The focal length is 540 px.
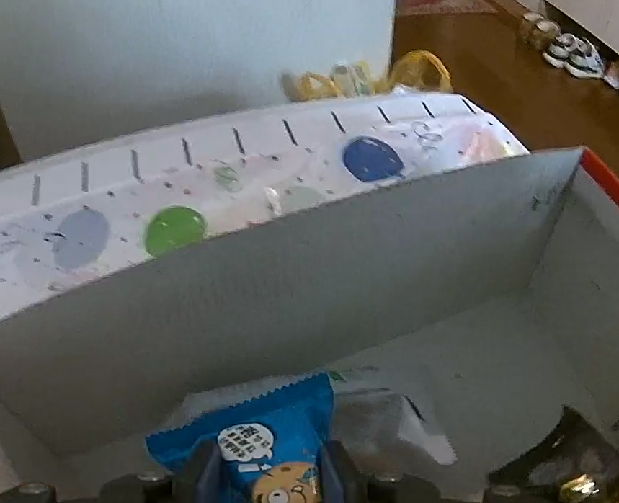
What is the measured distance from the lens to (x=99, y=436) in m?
0.220

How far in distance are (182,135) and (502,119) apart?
1519 mm

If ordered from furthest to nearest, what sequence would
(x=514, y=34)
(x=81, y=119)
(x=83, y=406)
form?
(x=514, y=34), (x=81, y=119), (x=83, y=406)

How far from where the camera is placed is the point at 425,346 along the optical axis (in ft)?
0.871

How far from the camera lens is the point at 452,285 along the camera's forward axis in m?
0.256

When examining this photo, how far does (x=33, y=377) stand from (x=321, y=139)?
0.851 feet

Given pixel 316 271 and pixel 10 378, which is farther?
pixel 316 271

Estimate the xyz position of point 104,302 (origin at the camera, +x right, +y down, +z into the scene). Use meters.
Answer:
(-0.068, 0.016, 0.169)

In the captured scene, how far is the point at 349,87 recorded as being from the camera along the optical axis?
112.5cm

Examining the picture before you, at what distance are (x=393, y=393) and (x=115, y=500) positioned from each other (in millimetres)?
145

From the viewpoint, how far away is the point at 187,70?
1.007m

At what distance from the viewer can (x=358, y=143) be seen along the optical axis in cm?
36.7

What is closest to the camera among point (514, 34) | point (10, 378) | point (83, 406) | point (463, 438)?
point (10, 378)

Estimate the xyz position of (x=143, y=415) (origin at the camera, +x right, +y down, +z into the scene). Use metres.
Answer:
(-0.073, 0.071, 0.222)

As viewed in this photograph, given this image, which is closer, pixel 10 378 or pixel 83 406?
pixel 10 378

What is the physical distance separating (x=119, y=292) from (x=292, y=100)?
3.406 ft

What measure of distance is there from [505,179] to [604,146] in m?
1.690

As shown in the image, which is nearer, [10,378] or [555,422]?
[10,378]

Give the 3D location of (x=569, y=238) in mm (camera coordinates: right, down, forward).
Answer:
(128, -10, 243)

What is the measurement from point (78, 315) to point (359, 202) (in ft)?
0.345

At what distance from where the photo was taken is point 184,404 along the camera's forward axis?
8.13 inches

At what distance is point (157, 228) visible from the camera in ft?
1.038

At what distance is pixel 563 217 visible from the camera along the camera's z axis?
0.242 m
